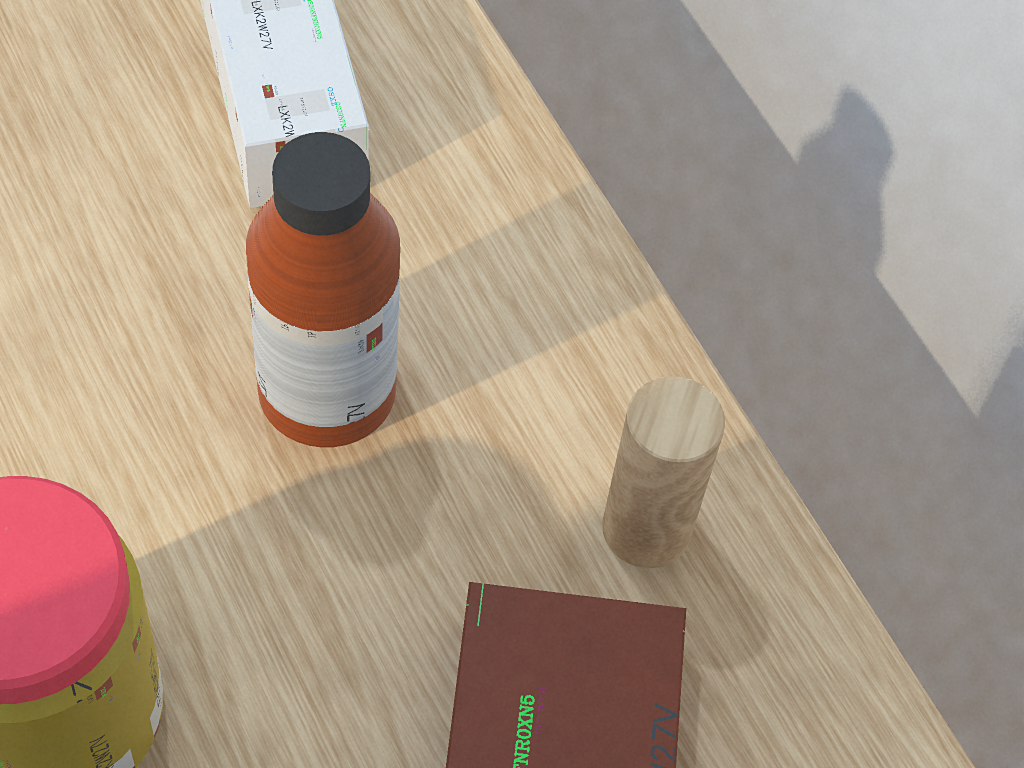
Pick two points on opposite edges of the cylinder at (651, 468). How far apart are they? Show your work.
Real size ≈ 3.0 cm
Endpoints: (616, 460), (707, 483)
Size in the image = √((707 - 616)² + (483 - 460)²) = 94 px
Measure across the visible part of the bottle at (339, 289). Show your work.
Real size ≈ 4.8 cm
Endpoints: (249, 289), (398, 289)
Size in the image = 398 - 249 = 149 px
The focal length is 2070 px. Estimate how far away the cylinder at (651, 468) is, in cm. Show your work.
Distance from the camera = focal length × real size / size in the image = 2070 × 3.0 / 94 = 66.1 cm
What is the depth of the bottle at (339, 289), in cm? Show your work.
Distance from the camera = focal length × real size / size in the image = 2070 × 4.8 / 149 = 66.7 cm
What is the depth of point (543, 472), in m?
0.734
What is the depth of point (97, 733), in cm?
61.8
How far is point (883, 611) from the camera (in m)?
0.998
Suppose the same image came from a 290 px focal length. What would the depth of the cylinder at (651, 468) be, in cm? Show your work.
Distance from the camera = focal length × real size / size in the image = 290 × 3.0 / 94 = 9.3 cm
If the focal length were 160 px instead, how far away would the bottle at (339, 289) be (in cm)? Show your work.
Distance from the camera = focal length × real size / size in the image = 160 × 4.8 / 149 = 5.2 cm
